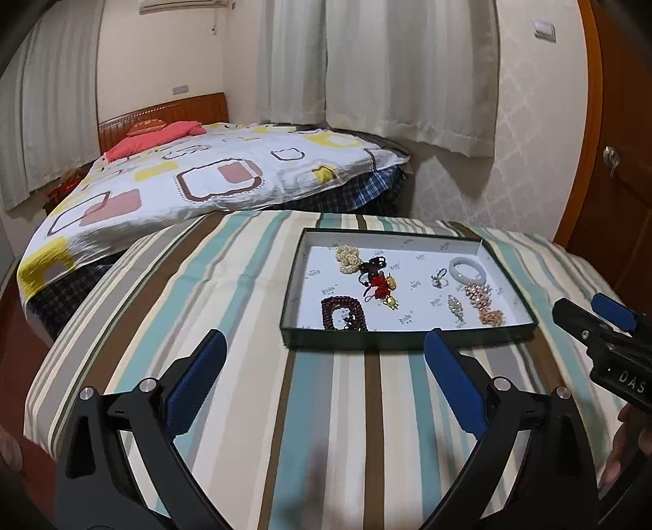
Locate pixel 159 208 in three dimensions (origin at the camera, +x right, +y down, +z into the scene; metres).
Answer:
(-0.414, -0.135, 0.513)

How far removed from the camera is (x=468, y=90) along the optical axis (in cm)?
59.3

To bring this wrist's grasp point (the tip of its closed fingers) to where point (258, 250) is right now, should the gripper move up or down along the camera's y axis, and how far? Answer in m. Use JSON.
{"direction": "up", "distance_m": 0.055}

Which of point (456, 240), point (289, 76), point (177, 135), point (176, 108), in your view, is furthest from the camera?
point (176, 108)

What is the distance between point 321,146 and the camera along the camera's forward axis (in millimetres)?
920

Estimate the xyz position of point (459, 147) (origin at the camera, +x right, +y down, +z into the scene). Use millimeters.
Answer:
(480, -416, 744)

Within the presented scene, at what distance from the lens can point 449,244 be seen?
0.408 m

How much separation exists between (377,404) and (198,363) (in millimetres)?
187

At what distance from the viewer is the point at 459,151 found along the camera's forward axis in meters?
0.749

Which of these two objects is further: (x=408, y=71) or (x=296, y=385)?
(x=408, y=71)

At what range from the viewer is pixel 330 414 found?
20.0 cm

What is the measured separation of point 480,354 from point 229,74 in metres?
2.864

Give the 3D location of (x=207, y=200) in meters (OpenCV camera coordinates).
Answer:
(-0.304, -0.159, 0.579)

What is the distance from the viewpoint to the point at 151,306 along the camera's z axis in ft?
0.965

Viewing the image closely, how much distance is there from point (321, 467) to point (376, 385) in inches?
3.89

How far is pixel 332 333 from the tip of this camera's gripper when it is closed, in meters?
0.115

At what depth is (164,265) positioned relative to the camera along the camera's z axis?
0.375 metres

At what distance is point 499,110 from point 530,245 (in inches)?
21.69

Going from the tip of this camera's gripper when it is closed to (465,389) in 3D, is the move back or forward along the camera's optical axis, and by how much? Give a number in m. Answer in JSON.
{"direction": "back", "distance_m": 0.060}

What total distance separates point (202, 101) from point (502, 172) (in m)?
2.608

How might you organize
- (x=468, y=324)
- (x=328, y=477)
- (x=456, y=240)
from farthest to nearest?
(x=456, y=240), (x=468, y=324), (x=328, y=477)

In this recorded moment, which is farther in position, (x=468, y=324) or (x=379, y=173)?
(x=379, y=173)

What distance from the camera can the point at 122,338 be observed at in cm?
24.2

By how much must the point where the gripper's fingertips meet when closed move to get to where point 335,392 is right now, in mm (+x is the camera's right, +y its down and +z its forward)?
(10, 90, 89)

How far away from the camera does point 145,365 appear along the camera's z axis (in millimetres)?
218

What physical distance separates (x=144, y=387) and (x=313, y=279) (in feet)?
0.984

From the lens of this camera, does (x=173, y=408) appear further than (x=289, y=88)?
No
